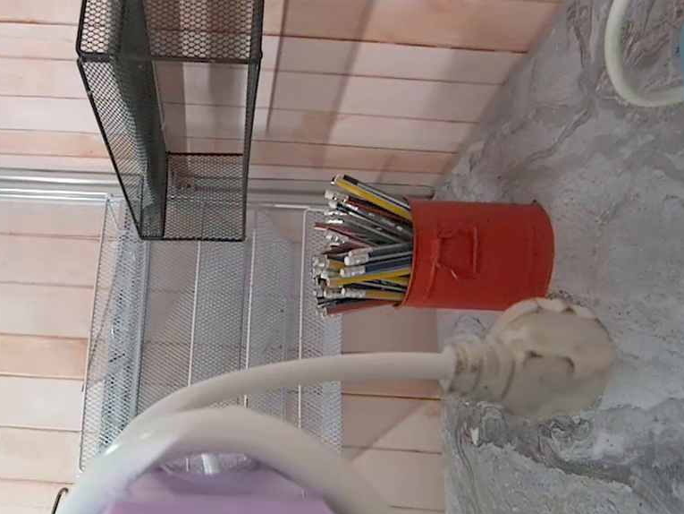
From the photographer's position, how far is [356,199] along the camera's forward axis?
1.777ft

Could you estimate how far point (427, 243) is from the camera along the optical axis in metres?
0.525

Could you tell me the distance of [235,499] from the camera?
80 mm

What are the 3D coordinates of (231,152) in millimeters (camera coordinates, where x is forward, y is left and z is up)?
(794, 153, 127)

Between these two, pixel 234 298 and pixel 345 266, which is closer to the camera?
pixel 345 266

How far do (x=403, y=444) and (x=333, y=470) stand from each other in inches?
28.62

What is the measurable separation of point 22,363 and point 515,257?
633 mm

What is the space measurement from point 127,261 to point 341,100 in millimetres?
318

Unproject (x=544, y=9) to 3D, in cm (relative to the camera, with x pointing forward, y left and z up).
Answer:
(60.8, -17.1, 20.2)

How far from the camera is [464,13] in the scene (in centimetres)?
60.9

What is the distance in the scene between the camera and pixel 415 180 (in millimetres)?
867

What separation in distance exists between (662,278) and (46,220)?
2.440 ft

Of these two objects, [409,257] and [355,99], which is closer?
[409,257]

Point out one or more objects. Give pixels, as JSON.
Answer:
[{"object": "plug", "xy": [548, 355]}]

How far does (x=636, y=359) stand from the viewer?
0.434m

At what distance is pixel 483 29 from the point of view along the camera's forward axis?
628 millimetres

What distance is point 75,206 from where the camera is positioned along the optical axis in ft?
2.718
